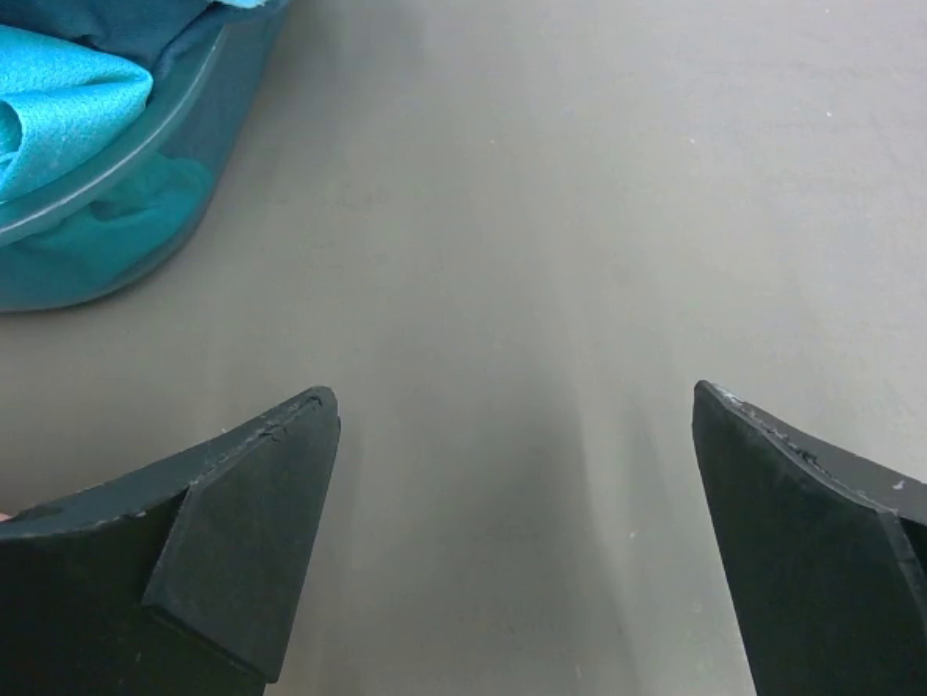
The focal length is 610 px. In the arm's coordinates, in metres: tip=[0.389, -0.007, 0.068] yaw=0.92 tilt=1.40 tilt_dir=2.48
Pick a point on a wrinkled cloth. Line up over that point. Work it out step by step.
Wrinkled cloth: pixel (71, 97)
Spot straight below the gripper: (509, 463)
Gap right in the image ≈ -0.106 m
Gap up in the image ≈ 0.060 m
Image right, in the arm's axes = (cos(yaw), sin(yaw)) = (cos(0.92), sin(0.92)) = (0.606, 0.796)
Image up, in the arm's axes = (-sin(yaw), cos(yaw)) = (-0.796, 0.606)
Move = gap right * image right + gap up * image up = -0.106 * (0.606, 0.796) + 0.060 * (-0.796, 0.606) = (-0.112, -0.048) m
Goal = tip + move = (0.389, -0.007) + (-0.112, -0.048) = (0.277, -0.055) m
Length of the move = sqrt((-0.112)^2 + (-0.048)^2) = 0.122 m
Lined up already (within 0.02 m)? 0.122 >= 0.02, so no
